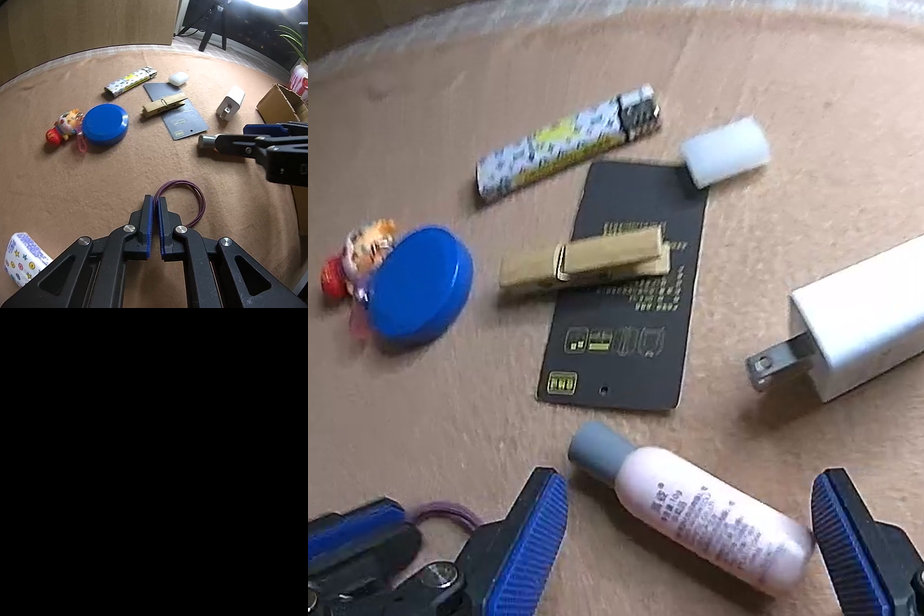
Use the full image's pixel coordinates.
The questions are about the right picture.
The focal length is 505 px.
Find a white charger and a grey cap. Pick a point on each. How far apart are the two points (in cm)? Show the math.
White charger: pixel (888, 311), depth ~ 11.3 cm
Grey cap: pixel (599, 450), depth ~ 13.7 cm
Gap in the image plane ~ 8.1 cm
Depth gap = 13.7 - 11.3 = 2.4 cm
Total distance = sqrt(gap in the image plane**2 + depth gap**2) = sqrt(8.1**2 + 2.4**2) = 8.4 cm
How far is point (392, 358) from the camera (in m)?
0.182
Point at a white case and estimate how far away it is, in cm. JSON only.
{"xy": [725, 149], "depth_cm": 16.8}
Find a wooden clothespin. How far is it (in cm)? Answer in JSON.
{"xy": [584, 264], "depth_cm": 16.1}
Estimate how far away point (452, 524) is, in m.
0.153
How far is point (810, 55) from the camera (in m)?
0.192
